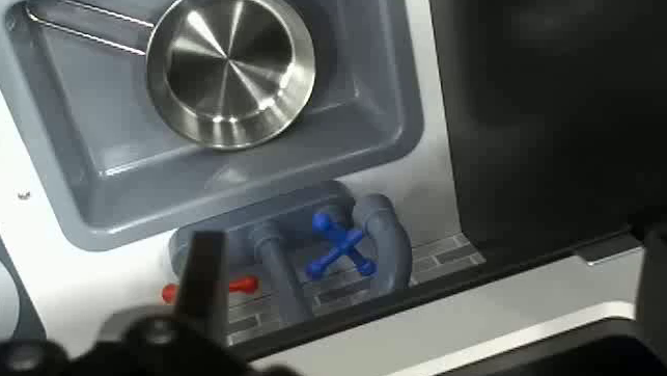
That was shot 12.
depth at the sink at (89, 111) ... 0.522 m
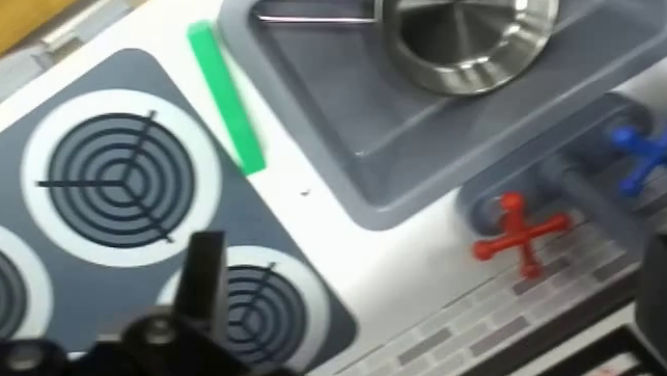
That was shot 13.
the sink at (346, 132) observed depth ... 0.533 m
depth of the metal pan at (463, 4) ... 0.508 m
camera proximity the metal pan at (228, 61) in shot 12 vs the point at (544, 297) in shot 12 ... the point at (544, 297) in shot 12
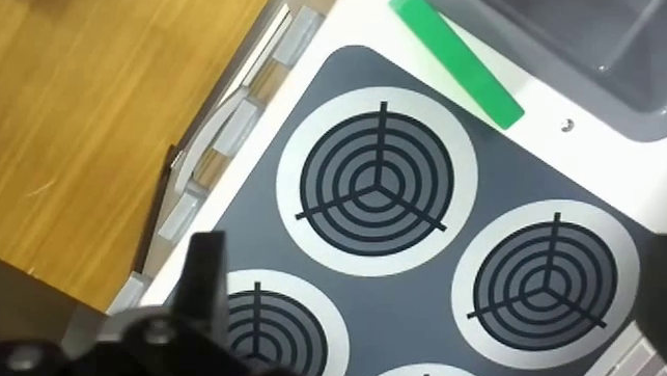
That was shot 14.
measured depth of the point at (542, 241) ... 0.466 m
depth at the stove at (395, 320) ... 0.476 m
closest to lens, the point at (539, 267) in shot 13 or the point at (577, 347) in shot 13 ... the point at (577, 347) in shot 13
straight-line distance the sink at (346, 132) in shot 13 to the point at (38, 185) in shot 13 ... 0.208 m
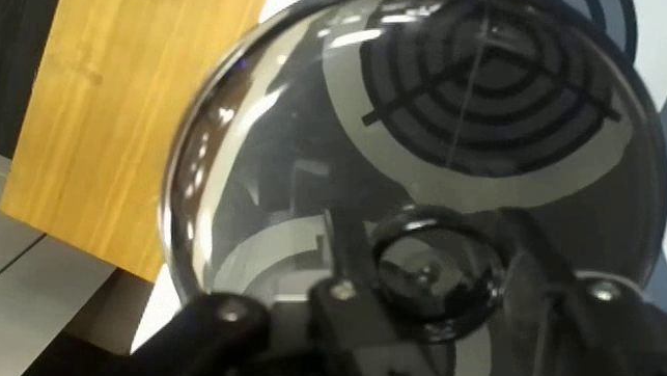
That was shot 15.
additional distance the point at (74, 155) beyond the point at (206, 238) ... 0.681 m
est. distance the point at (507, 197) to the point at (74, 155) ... 0.765 m
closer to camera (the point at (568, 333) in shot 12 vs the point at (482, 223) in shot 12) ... the point at (568, 333) in shot 12
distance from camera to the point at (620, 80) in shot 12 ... 0.338 m
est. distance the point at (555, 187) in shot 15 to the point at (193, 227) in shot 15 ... 0.080 m
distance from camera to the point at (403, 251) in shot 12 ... 0.373 m
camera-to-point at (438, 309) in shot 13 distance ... 0.536 m
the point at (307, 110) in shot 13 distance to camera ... 0.471 m
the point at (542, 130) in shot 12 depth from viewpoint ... 0.415 m
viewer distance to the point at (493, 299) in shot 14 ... 0.478 m
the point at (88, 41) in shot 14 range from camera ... 0.892 m
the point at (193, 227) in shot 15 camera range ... 0.173 m
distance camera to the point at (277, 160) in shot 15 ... 0.166 m
